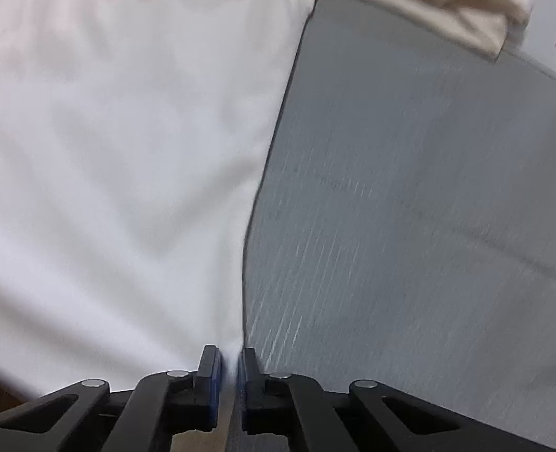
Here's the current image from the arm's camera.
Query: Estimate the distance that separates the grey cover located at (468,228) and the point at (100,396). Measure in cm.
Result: Straight line: 20.9cm.
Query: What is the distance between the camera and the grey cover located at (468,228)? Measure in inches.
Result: 8.4in or so.
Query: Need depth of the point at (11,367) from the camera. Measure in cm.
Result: That's 15.8cm.
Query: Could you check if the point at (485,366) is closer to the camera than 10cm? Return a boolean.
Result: False
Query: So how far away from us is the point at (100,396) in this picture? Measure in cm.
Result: 7.5cm.
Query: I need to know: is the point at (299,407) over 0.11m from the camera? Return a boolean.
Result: False
